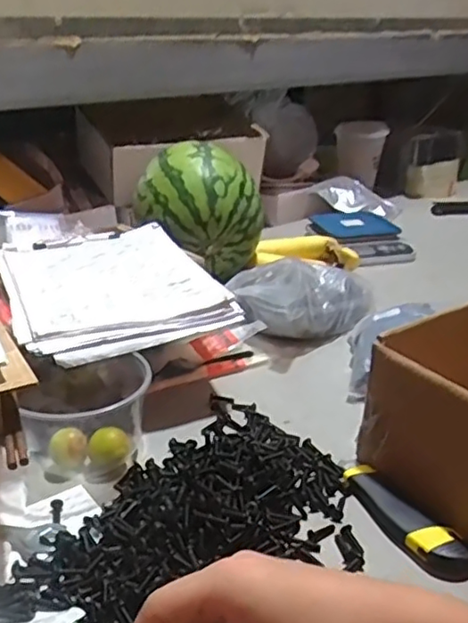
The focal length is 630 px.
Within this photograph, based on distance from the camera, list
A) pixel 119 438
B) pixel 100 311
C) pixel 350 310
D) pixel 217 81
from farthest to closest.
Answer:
pixel 217 81 > pixel 350 310 > pixel 100 311 > pixel 119 438

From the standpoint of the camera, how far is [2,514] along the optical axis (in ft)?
1.709

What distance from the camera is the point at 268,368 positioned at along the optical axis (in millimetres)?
767

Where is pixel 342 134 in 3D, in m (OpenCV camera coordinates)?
(0.235, -0.372, 1.439)

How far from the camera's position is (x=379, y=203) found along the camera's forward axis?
4.516ft

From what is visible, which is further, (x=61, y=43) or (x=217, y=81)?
(x=217, y=81)

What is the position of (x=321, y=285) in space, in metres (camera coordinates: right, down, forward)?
(0.114, -0.031, 0.837)

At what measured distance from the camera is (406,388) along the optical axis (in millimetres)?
522

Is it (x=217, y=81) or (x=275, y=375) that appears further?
(x=217, y=81)

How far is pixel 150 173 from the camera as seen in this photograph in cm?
92.2

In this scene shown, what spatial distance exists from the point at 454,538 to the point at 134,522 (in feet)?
0.844

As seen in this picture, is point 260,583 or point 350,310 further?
point 350,310

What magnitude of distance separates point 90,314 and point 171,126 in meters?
0.672

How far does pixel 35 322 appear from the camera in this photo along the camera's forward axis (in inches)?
24.63

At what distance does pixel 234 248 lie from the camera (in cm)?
92.4

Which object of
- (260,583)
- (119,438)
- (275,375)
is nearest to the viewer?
(260,583)

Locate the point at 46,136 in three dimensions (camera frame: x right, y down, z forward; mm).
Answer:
(-336, -306, 1195)

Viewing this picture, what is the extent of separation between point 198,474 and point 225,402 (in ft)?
0.501

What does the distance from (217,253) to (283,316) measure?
0.620 ft

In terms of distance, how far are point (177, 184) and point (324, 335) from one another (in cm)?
28.3

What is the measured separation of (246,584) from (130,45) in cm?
89.5

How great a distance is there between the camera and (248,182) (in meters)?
0.914

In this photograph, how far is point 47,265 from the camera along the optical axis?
774mm
